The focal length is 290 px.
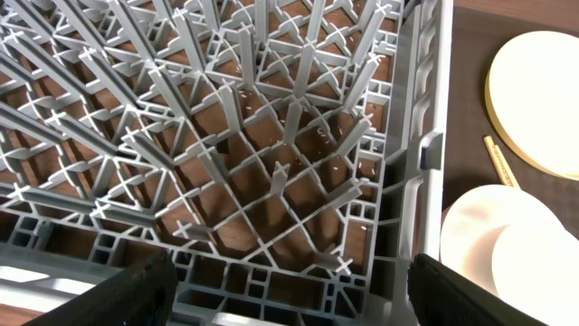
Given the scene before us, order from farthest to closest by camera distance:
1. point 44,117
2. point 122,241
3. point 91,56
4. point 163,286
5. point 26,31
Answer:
1. point 26,31
2. point 44,117
3. point 122,241
4. point 91,56
5. point 163,286

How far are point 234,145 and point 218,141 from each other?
0.017 m

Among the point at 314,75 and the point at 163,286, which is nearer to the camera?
the point at 163,286

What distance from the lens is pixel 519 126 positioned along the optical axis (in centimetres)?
32.8

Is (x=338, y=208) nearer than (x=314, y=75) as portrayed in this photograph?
Yes

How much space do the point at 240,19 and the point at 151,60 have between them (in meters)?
0.106

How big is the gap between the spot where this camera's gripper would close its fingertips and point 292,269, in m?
0.185

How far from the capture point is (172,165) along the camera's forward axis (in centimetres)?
27.9

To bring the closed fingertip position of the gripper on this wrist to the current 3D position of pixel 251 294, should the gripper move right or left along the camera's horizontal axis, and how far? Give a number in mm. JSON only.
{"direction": "left", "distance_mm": 34}

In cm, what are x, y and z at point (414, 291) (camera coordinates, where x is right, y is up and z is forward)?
(3.9, -4.1, 9.3)

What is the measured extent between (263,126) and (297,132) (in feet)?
0.117

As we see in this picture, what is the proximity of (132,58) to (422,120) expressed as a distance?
0.294 meters

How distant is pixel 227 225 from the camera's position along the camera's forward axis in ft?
0.903

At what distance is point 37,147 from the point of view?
27.6cm

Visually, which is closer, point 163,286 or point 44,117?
point 163,286

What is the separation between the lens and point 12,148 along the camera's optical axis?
27.7cm

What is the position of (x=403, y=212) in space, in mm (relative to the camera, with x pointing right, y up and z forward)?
(89, -39, 234)

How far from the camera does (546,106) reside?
34.0cm

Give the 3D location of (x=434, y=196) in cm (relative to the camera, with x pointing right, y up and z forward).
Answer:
(9.7, -2.2, 19.9)

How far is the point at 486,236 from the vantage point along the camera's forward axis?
212 millimetres

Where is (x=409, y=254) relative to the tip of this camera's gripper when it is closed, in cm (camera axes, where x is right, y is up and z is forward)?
(8.7, -3.3, 12.0)

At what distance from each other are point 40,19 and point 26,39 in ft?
0.324

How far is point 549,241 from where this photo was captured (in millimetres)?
203

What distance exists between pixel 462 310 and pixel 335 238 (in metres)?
0.216

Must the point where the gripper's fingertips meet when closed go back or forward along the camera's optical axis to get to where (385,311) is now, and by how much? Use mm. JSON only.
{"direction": "forward", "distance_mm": 129}

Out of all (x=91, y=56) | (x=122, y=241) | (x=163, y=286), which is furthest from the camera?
(x=122, y=241)

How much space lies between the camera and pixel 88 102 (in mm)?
294
